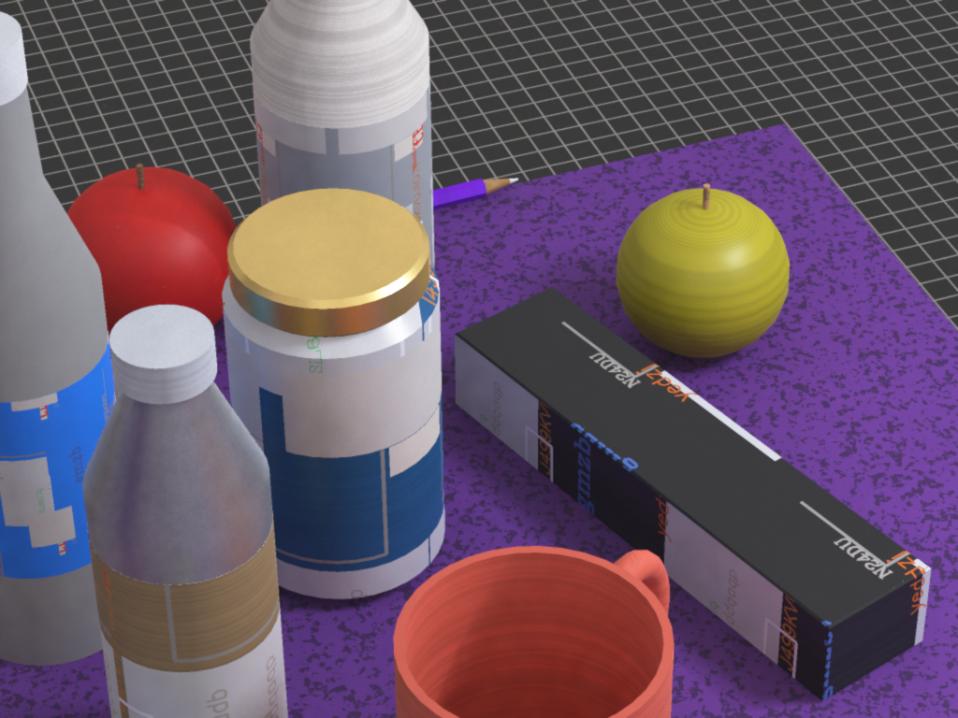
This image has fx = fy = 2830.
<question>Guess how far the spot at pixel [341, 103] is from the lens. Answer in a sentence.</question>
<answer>The z-distance from the camera to the spot at pixel [341, 103] is 101.4 centimetres.</answer>
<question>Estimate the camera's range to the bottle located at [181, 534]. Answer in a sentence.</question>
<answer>Seen from the camera, the bottle located at [181, 534] lies at a depth of 82.4 centimetres.</answer>
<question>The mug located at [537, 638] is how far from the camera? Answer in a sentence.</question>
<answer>The range from the camera to the mug located at [537, 638] is 88.7 centimetres.</answer>
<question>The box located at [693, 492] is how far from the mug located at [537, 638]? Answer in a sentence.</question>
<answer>Measured point to point, the mug located at [537, 638] and the box located at [693, 492] are 11.0 centimetres apart.</answer>
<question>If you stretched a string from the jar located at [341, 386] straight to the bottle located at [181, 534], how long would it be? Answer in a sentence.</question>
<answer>distance from the jar located at [341, 386] to the bottle located at [181, 534] is roughly 11.0 centimetres</answer>
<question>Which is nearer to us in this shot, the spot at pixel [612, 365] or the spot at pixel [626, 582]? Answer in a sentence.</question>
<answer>The nearer to the camera, of the spot at pixel [612, 365] and the spot at pixel [626, 582], is the spot at pixel [626, 582].</answer>
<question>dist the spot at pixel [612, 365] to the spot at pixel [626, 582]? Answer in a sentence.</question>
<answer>Going straight from the spot at pixel [612, 365] to the spot at pixel [626, 582] covers 18.5 centimetres.</answer>
